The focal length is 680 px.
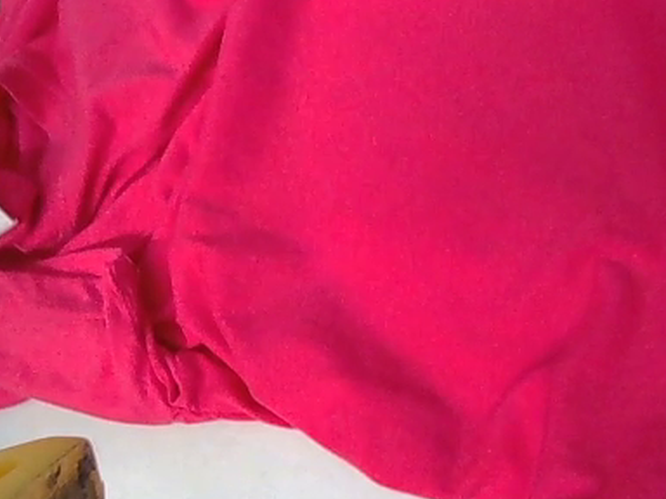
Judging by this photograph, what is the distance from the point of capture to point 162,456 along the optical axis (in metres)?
0.303

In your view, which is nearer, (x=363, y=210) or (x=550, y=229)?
(x=550, y=229)

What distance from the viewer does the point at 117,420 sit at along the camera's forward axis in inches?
12.00

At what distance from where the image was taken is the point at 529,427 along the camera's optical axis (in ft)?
0.686

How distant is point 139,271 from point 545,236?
183 mm

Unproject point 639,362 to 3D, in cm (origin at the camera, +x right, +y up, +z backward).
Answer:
(9.1, -3.4, -19.7)

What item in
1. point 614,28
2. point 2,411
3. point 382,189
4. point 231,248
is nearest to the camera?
point 614,28

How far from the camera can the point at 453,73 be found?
0.809 ft

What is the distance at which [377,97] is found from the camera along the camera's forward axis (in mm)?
262

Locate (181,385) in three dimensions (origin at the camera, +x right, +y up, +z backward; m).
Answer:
(-0.061, -0.055, -0.281)

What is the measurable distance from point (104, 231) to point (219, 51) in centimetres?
10.2

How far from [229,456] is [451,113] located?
0.532 ft

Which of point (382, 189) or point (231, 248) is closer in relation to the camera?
point (382, 189)

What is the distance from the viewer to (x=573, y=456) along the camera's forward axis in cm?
19.4

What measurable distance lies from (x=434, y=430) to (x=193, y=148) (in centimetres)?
16.5

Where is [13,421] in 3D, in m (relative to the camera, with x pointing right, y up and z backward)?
(-0.168, -0.091, -0.370)

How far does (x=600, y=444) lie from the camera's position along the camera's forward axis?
0.195 metres

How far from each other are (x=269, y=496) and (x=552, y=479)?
0.386ft

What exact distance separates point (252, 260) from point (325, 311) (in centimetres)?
4.1

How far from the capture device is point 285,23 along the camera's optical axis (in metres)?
0.288

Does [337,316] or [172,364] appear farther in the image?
[172,364]

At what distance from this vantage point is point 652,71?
0.685ft

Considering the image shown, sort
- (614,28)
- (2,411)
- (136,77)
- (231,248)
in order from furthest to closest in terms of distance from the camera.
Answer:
(2,411) > (136,77) > (231,248) > (614,28)
